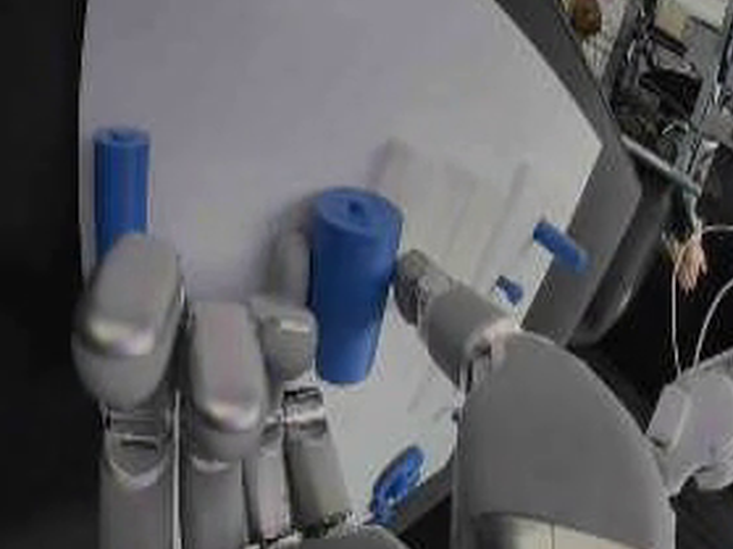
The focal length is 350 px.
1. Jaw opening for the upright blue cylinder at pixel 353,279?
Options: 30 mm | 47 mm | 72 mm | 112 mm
30 mm
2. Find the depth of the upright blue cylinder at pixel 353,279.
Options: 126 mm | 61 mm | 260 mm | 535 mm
126 mm
